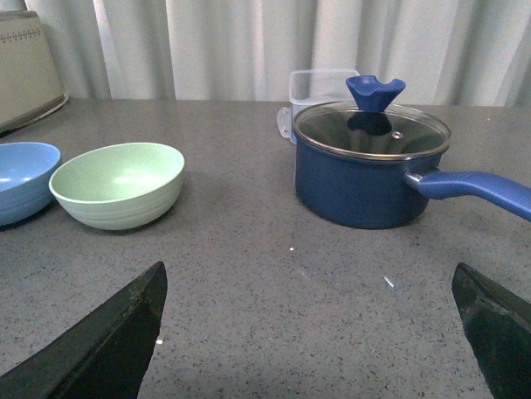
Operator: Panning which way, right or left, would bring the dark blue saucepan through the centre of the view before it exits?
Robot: right
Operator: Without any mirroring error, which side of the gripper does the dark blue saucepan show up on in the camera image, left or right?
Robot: right
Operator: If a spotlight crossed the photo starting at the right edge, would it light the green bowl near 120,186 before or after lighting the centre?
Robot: after
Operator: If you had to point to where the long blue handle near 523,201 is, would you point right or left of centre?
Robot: right
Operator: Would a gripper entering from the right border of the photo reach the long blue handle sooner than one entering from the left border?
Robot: yes
